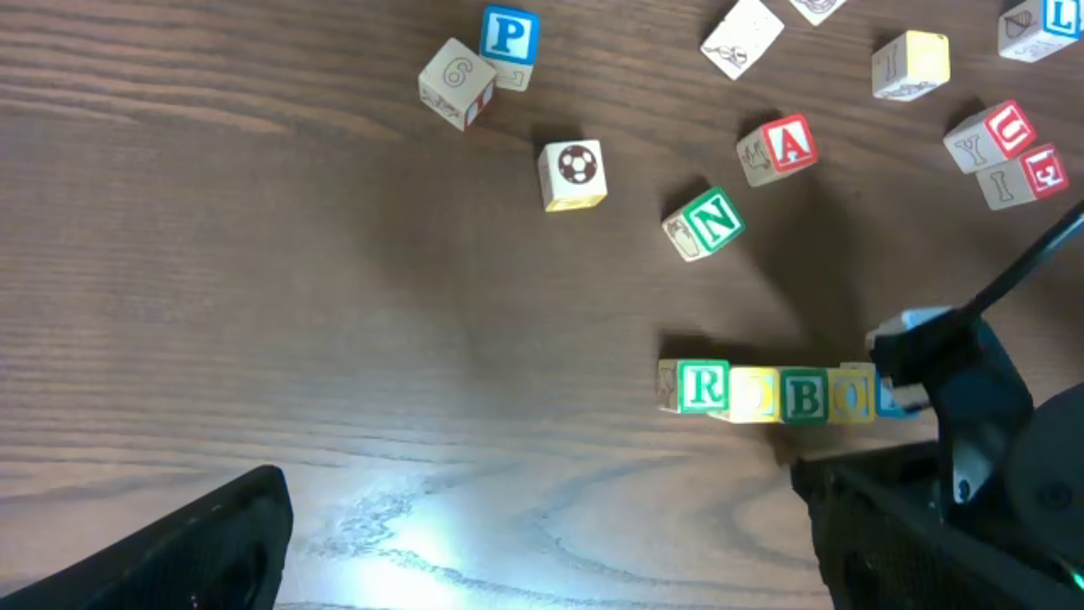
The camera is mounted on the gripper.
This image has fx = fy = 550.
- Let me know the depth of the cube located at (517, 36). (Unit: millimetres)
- 295 millimetres.
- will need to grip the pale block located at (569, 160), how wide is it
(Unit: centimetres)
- 3.4 centimetres.
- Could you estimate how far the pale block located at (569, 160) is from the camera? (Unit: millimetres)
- 294 millimetres.
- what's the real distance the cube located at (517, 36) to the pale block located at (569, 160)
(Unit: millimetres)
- 73 millimetres.
